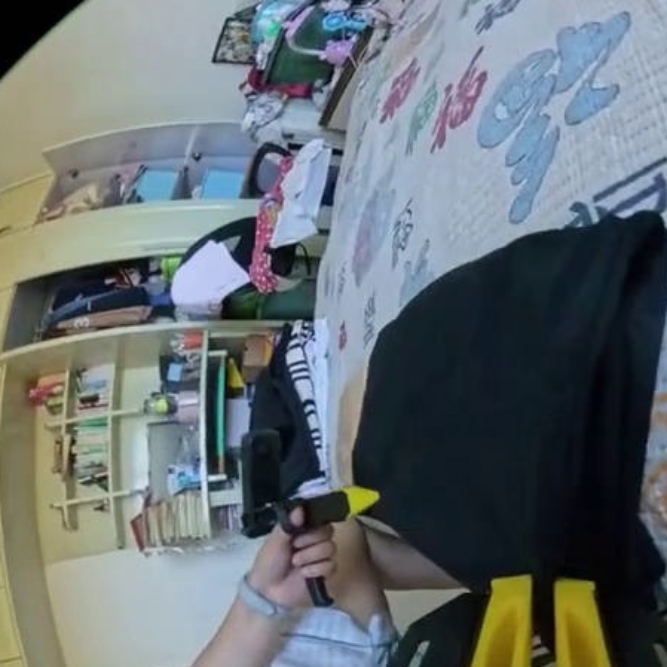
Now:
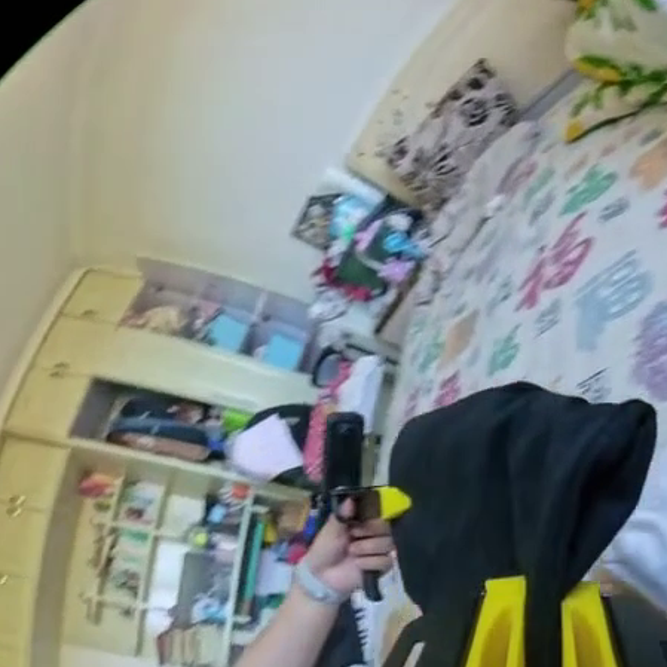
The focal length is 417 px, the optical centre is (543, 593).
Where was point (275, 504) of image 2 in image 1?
[234, 344]
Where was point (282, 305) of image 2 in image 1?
[215, 136]
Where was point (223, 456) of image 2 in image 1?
[169, 308]
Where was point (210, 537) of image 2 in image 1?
[170, 400]
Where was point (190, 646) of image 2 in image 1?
[168, 522]
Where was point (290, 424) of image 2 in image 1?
[232, 245]
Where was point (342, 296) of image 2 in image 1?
[277, 97]
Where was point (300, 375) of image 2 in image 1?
[245, 199]
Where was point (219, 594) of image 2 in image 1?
[190, 458]
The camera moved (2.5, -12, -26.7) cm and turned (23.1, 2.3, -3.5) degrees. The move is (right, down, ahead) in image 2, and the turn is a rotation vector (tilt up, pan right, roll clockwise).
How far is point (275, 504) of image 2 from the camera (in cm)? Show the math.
Match in image 1: (234, 344)
Lens distortion: too large to triangulate
Depth by eye ≈ 207.9 cm
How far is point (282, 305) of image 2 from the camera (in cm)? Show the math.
Match in image 1: (215, 136)
Lens distortion: too large to triangulate
Depth by eye ≈ 182.1 cm
